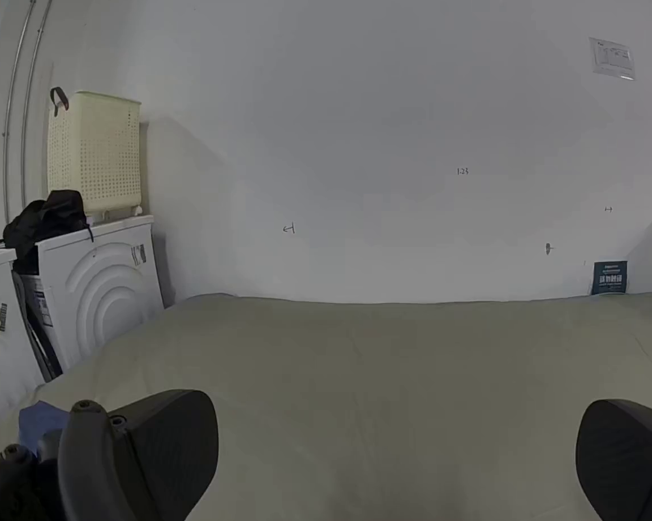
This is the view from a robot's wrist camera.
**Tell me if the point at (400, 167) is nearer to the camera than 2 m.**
Yes.

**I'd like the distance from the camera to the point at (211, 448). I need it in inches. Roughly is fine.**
4 in.

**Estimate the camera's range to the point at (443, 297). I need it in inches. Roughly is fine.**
44 in.

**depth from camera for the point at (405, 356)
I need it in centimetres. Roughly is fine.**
73 cm.

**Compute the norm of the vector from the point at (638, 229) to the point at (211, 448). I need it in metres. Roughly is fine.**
1.49 m.

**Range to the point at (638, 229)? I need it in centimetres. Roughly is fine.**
85 cm.

